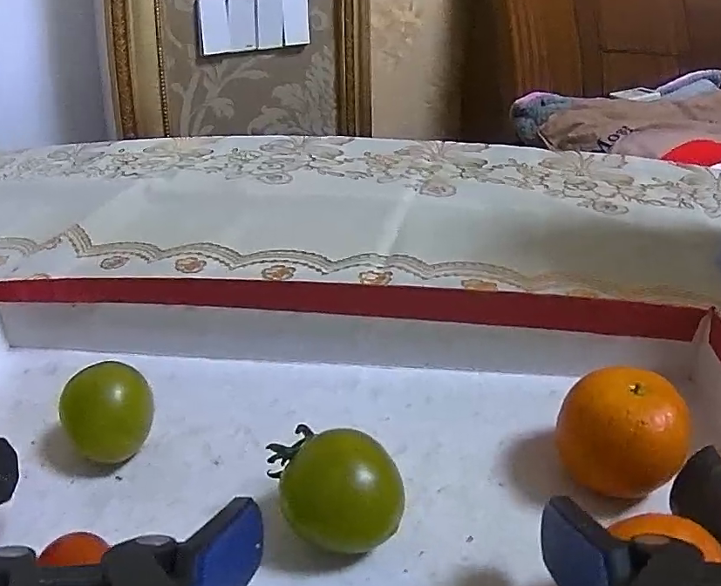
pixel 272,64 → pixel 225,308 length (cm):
78
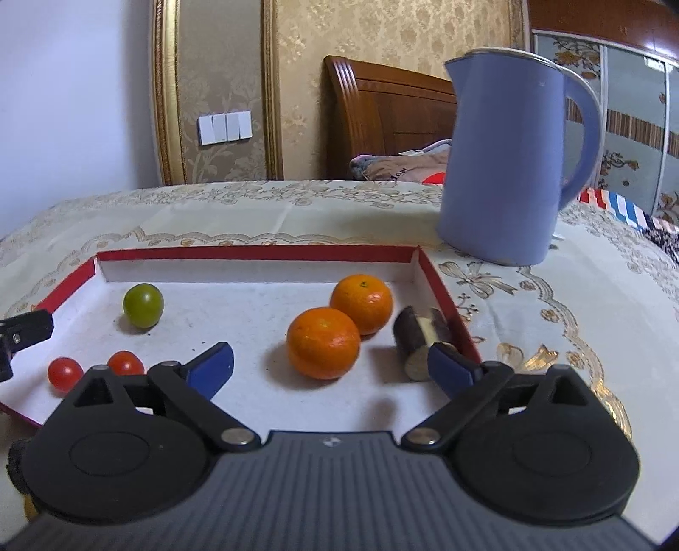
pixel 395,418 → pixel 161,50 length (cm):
98
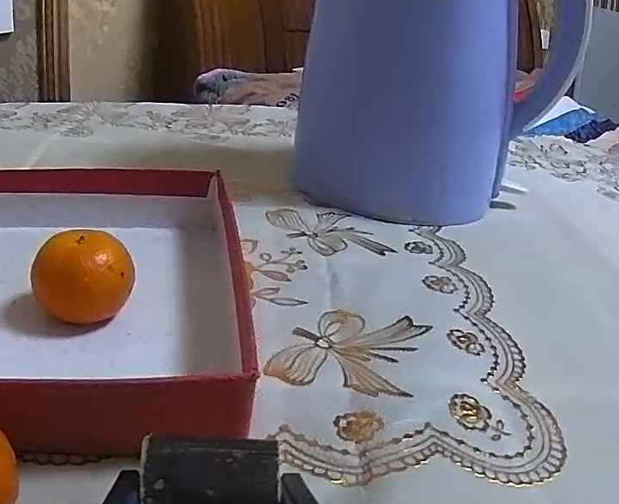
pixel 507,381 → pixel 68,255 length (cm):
19
